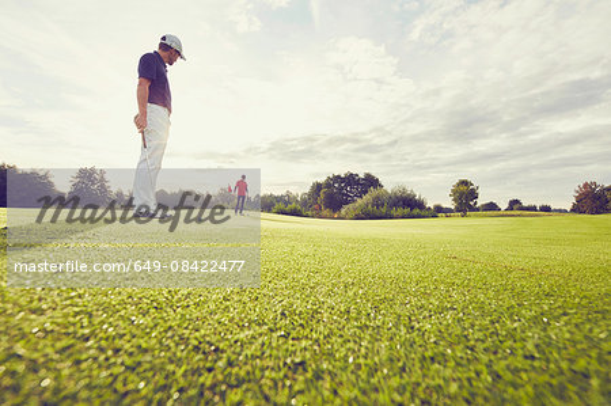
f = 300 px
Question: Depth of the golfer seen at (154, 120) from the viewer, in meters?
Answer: It's 3.003 m away.

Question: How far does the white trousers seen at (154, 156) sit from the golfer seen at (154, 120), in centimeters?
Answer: 36.2 cm or so.

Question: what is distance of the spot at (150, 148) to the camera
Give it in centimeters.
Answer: 299.4 cm.

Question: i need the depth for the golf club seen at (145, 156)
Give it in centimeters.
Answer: Somewhere near 299.3 cm.

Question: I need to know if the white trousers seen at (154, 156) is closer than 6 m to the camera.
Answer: Yep

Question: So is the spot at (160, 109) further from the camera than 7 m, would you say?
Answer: Nope

